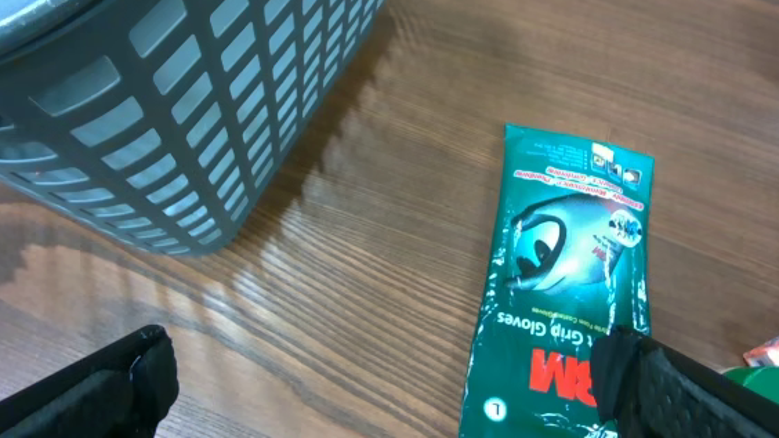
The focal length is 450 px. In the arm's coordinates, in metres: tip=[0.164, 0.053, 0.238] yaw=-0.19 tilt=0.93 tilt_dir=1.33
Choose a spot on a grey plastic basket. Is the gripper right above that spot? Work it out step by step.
Grey plastic basket: pixel (133, 111)
Where the gripper would land: (366, 399)
Gap right in the picture ≈ -0.095 m
Gap up in the picture ≈ 0.092 m
Picture right, in the arm's axes = (cos(yaw), sin(yaw)) = (cos(-0.19), sin(-0.19)) = (0.982, -0.189)
Picture up, in the arm's axes = (-sin(yaw), cos(yaw)) = (0.189, 0.982)
Move = gap right × picture right + gap up × picture up = -0.095 × (0.982, -0.189) + 0.092 × (0.189, 0.982) = (-0.076, 0.108) m
Goal = tip + move = (0.164, 0.053) + (-0.076, 0.108) = (0.088, 0.161) m
Distance to move = √((-0.076)² + 0.108²) = 0.132 m
Lined up (within 0.02 m)? 0.132 ≥ 0.02, so no
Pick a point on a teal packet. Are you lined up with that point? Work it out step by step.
Teal packet: pixel (565, 286)
Where the gripper would land: (366, 399)
Gap right in the picture ≈ 0.155 m
Gap up in the picture ≈ 0.082 m
Picture right, in the arm's axes = (cos(yaw), sin(yaw)) = (cos(-0.19), sin(-0.19)) = (0.982, -0.189)
Picture up, in the arm's axes = (-sin(yaw), cos(yaw)) = (0.189, 0.982)
Move = gap right × picture right + gap up × picture up = 0.155 × (0.982, -0.189) + 0.082 × (0.189, 0.982) = (0.168, 0.051) m
Goal = tip + move = (0.164, 0.053) + (0.168, 0.051) = (0.332, 0.104) m
Distance to move = √(0.168² + 0.051²) = 0.176 m
Lined up (within 0.02 m)? 0.176 ≥ 0.02, so no
